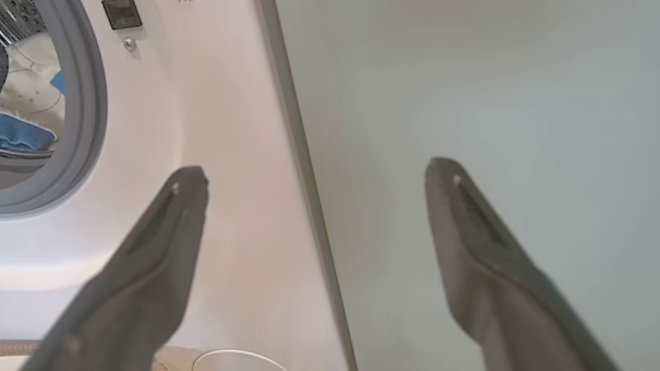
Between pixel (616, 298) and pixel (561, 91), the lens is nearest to pixel (561, 91).
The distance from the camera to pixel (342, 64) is 32.0cm.
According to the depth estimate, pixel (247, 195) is 39.6cm from the camera.
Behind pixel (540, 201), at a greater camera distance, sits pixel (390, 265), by 5.6cm.
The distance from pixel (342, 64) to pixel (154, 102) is 14.3cm.
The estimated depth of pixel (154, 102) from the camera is 37.1cm.
